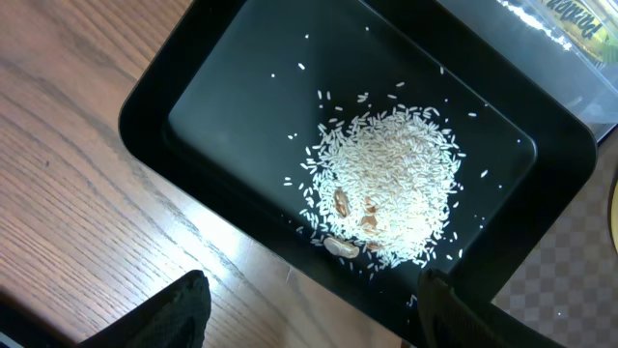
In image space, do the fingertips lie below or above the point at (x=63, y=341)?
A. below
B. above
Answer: B. above
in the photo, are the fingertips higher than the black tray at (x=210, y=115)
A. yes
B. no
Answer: B. no
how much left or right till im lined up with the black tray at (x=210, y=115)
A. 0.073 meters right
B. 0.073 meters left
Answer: B. 0.073 meters left
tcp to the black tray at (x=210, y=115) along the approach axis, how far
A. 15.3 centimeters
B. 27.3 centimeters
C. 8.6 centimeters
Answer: A. 15.3 centimeters
